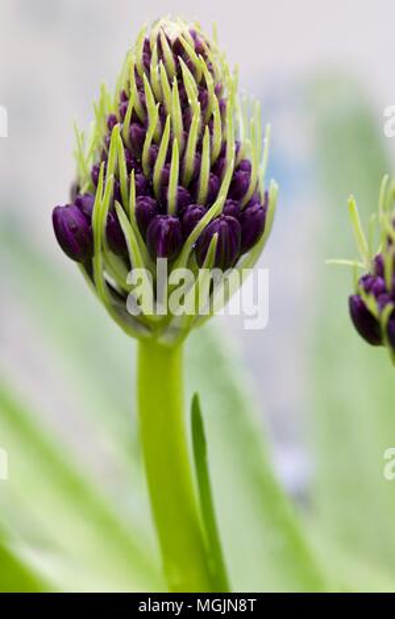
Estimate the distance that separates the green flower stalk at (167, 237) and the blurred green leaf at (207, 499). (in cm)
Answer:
4.1 cm.
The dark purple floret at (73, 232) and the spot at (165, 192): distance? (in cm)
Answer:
1.4 cm.
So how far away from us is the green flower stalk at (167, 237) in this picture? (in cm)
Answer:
18.6 cm.
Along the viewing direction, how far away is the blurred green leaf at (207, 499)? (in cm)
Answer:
20.3 cm.
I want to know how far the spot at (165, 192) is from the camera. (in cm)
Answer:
18.8 cm.
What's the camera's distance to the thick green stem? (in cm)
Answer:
21.1 cm.
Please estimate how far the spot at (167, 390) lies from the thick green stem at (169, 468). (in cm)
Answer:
1.2 cm.
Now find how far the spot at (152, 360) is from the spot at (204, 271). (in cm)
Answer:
2.1 cm.
